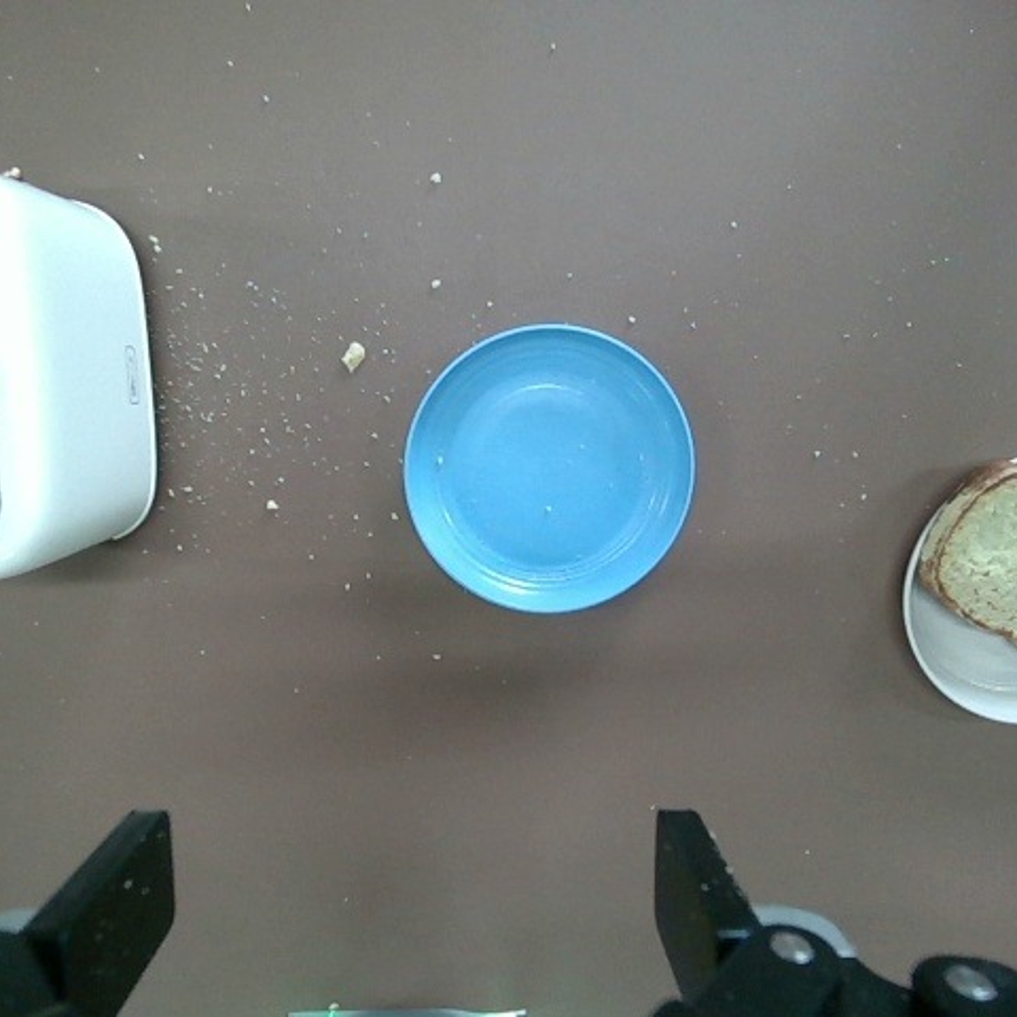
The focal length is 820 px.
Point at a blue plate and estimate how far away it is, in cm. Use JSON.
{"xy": [549, 450], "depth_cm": 57.5}
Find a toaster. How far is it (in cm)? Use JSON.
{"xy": [3, 284], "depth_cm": 41.5}
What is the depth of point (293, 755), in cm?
62.8
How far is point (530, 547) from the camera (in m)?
0.587
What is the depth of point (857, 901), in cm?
63.8
